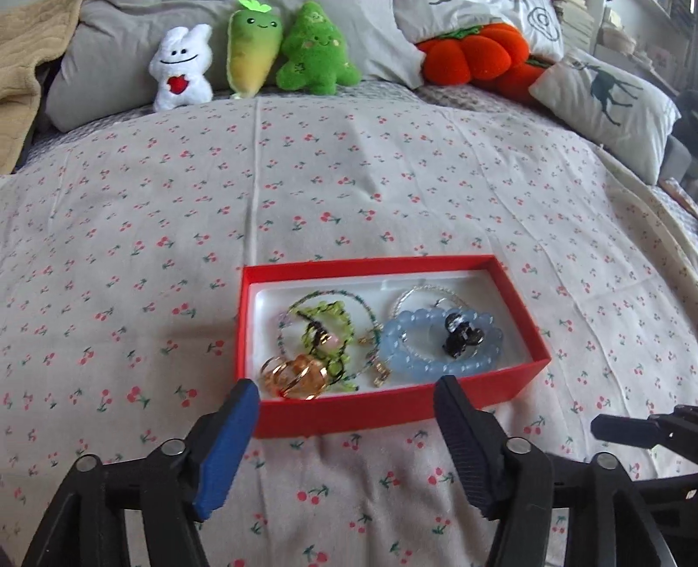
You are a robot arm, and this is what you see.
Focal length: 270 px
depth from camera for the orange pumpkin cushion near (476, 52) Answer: 0.565 metres.
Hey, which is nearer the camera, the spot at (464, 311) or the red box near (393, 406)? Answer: The red box near (393, 406).
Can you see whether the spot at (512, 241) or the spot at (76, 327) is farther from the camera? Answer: The spot at (512, 241).
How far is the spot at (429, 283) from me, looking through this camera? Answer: 0.217 metres.
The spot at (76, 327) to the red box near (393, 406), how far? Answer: 0.260 metres.
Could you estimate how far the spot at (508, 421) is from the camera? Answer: 0.190 metres.
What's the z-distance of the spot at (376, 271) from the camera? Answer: 0.213 metres.
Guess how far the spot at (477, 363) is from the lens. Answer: 0.177 metres.
